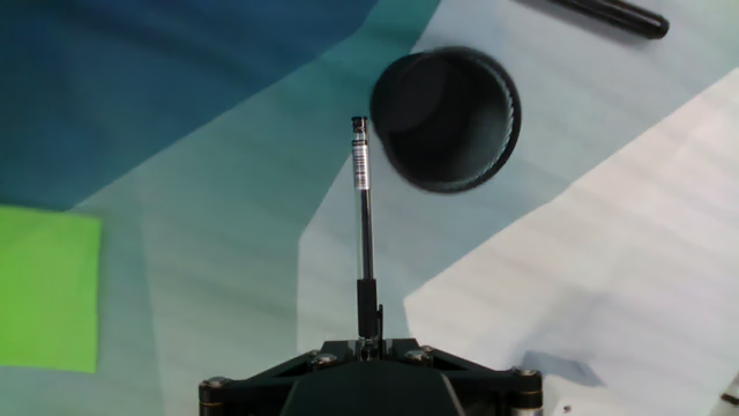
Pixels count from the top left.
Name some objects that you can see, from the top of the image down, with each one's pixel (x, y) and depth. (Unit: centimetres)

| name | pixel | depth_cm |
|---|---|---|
| black cylindrical cup | [447, 119] | 42.1 |
| green sticky note | [49, 261] | 41.9 |

